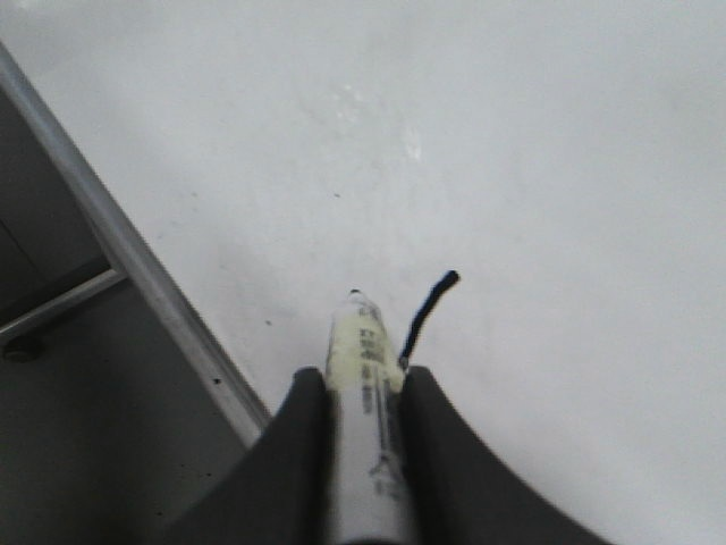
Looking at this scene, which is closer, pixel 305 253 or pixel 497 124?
pixel 497 124

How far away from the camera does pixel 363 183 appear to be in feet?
0.759

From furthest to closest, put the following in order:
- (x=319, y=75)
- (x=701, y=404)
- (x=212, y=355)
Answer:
(x=212, y=355), (x=319, y=75), (x=701, y=404)

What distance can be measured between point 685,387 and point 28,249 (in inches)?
45.72

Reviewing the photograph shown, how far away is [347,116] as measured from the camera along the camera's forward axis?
0.776 ft

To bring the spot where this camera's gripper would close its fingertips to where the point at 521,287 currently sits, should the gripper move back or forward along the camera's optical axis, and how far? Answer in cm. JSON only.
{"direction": "forward", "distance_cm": 7.8}

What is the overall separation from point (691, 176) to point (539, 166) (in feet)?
0.150

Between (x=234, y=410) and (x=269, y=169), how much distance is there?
0.113 m

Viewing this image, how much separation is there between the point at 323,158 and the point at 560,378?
0.429 ft

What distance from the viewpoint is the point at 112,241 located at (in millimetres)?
312

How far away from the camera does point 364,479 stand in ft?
0.278

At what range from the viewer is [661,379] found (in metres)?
0.173

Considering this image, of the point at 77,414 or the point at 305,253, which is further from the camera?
the point at 77,414

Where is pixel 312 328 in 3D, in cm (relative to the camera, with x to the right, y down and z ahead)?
(-2.4, 3.0, 24.3)

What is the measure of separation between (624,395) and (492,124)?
4.03 inches

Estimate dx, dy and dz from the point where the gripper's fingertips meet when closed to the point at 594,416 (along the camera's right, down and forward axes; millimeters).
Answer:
(73, 19, 65)

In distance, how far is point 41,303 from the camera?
1.186 meters

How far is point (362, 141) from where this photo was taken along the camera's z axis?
232 millimetres

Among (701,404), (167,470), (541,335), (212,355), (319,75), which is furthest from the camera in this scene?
(167,470)

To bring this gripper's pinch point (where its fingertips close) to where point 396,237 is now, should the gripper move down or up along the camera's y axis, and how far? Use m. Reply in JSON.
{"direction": "up", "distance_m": 0.041}

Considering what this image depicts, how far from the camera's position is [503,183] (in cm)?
20.0

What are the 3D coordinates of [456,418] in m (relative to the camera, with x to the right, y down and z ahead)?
(0.015, 0.026, 0.091)

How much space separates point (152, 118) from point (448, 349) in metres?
0.207

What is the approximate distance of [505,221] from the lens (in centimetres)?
19.9

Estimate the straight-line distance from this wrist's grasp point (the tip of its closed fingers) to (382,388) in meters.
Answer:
0.010

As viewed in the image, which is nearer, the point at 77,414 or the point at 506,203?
the point at 506,203

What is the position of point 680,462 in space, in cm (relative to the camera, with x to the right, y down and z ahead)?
(9.5, 6.1, 17.0)
